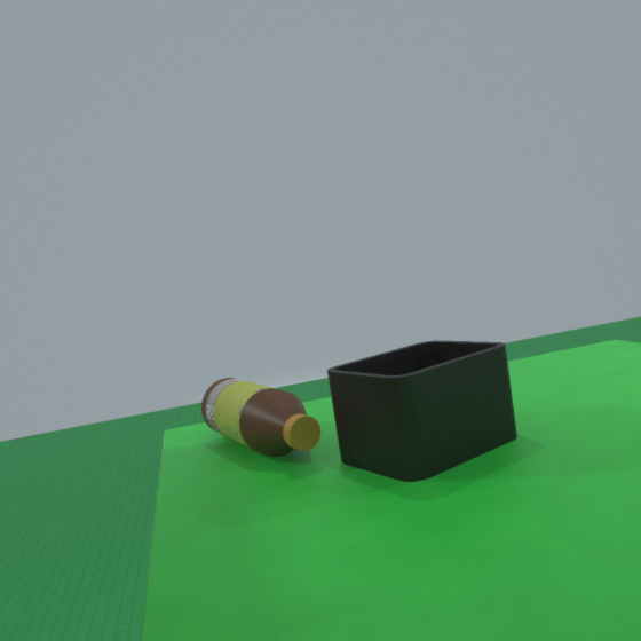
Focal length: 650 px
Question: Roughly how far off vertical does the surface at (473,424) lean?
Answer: Approx. 0 degrees

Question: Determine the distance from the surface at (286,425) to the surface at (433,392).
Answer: Approx. 13.4 cm

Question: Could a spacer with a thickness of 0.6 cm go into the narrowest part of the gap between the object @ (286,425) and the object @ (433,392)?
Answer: Yes

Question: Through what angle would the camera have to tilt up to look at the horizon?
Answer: Approx. 6 degrees

